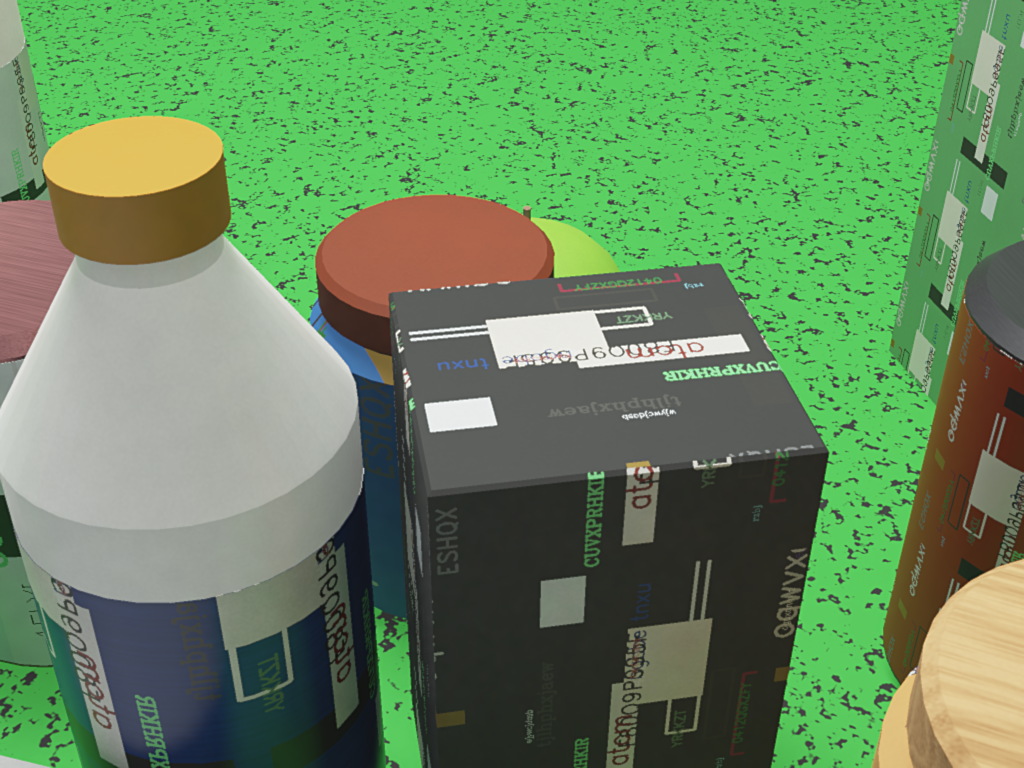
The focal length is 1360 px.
- Out of the box near (599, 521) and pixel (758, 287), which is closer in?
- The box near (599, 521)
- Tell me which of pixel (901, 366) and pixel (232, 666) sits nearer to the lens.
- Pixel (232, 666)
- Which is the far one, the bottle near (188, 480) or pixel (1011, 766)?
- The bottle near (188, 480)
- How far off is pixel (674, 380) from whoever took this picture?
- 26.3cm
